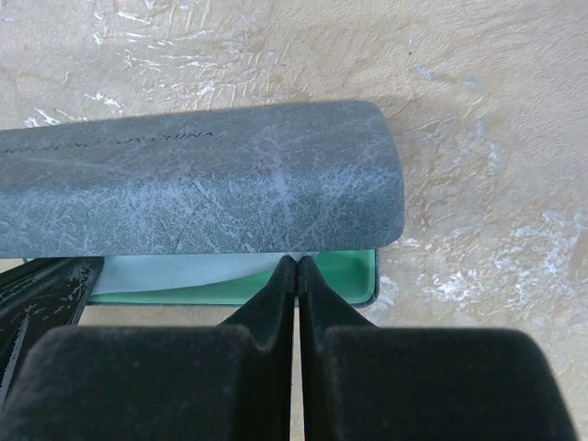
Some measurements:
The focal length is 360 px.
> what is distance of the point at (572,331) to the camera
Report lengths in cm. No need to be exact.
Somewhere near 16 cm.
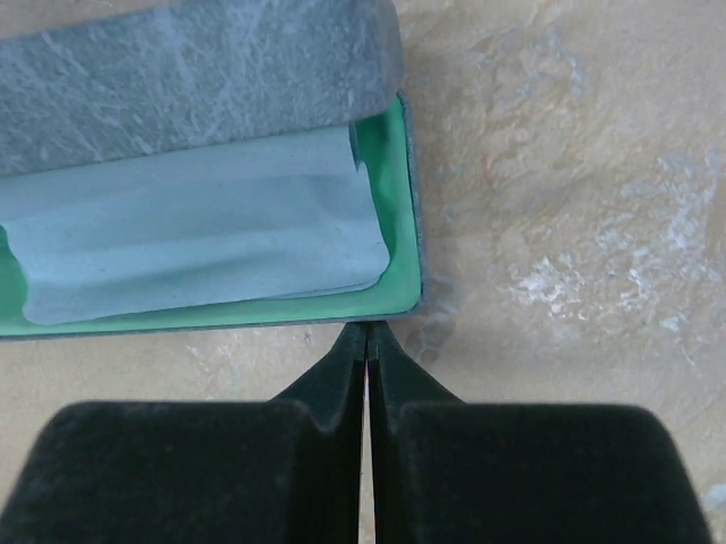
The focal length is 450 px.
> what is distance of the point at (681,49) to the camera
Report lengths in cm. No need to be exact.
Somewhere near 11 cm.
